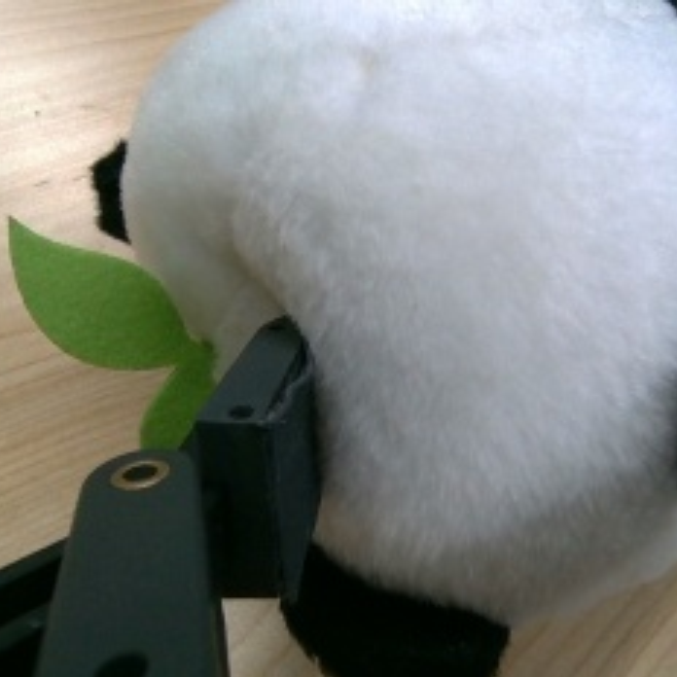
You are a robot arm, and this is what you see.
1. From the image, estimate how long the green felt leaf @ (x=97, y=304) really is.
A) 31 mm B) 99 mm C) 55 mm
C)
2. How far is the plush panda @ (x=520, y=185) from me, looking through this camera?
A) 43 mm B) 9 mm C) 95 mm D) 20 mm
C)
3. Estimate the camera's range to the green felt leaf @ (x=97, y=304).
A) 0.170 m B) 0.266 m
A)
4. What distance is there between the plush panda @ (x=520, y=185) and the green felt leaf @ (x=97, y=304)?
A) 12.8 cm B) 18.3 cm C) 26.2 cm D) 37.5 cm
A)
